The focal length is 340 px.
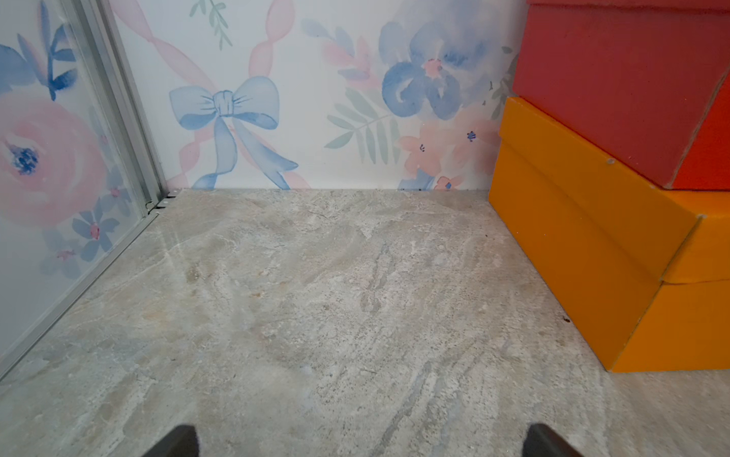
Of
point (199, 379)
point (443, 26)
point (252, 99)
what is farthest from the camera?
point (252, 99)

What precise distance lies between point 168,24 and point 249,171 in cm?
17.9

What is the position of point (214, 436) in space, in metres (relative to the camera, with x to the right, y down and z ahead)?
(-0.090, 0.115, 0.198)

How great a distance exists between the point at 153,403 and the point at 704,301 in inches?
13.45

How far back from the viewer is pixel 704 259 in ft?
0.596

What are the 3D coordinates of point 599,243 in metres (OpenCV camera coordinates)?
(0.162, 0.010, 0.237)

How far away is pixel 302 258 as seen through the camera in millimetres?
337

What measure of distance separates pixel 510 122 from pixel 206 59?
0.361 meters

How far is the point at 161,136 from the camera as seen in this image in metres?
0.462

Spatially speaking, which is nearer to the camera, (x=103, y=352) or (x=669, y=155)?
(x=669, y=155)

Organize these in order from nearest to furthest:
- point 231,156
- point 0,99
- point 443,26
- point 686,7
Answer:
point 686,7, point 0,99, point 443,26, point 231,156

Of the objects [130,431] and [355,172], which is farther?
[355,172]

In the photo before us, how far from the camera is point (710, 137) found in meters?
0.173

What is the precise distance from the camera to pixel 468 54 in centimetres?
42.0

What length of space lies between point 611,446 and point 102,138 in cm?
53.8

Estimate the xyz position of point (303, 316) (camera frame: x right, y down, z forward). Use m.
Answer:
(-0.050, 0.068, 0.275)

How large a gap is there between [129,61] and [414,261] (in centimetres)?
40.8

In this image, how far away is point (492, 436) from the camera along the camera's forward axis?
197 mm

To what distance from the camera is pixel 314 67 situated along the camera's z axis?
42.7 cm

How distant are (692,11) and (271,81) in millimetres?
387

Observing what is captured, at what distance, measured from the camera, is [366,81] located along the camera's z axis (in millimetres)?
434

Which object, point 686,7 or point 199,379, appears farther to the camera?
point 199,379

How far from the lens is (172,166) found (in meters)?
0.483
